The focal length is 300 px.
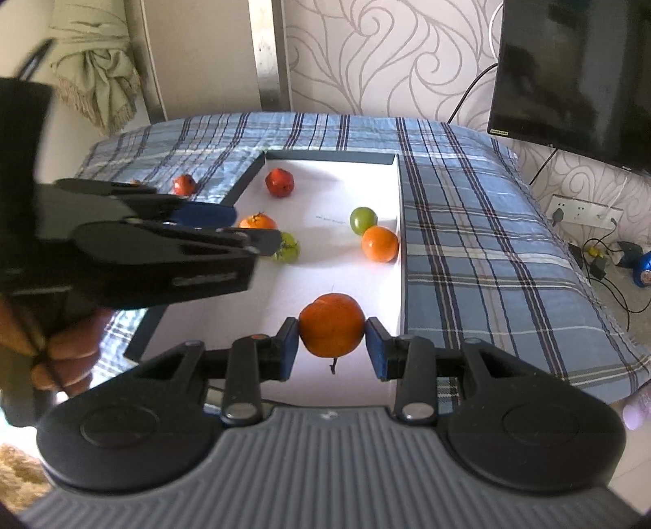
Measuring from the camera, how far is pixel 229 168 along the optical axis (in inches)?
16.79

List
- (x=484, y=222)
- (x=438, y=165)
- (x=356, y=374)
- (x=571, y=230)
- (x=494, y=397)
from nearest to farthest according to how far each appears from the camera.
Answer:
(x=494, y=397), (x=356, y=374), (x=484, y=222), (x=438, y=165), (x=571, y=230)

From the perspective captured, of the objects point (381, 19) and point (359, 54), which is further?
point (359, 54)

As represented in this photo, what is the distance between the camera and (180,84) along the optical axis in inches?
23.41

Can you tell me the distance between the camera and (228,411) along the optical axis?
0.055 metres

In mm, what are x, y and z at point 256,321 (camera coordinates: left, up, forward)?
(57, -56, 226)

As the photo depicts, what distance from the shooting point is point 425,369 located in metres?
0.073

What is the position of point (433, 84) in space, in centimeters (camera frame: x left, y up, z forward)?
(-23.1, 37.2, 57.8)

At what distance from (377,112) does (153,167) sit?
0.499 m

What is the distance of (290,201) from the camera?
0.347 metres

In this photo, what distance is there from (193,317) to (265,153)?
0.235 metres

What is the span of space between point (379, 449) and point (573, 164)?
912 mm

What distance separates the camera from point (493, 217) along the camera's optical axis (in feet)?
1.053

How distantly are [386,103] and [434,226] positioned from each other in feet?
1.478

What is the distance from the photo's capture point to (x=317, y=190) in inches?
14.14

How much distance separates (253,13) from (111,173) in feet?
1.421

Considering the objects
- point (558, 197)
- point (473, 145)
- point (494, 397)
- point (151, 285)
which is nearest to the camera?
point (494, 397)

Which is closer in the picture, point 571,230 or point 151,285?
point 151,285

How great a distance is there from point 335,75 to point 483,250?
531 millimetres

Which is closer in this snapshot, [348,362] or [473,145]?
[348,362]

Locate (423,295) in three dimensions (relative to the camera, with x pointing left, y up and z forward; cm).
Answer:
(-7.6, -3.7, 23.7)

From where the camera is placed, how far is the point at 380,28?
1.670 feet

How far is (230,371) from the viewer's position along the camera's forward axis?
7.1cm
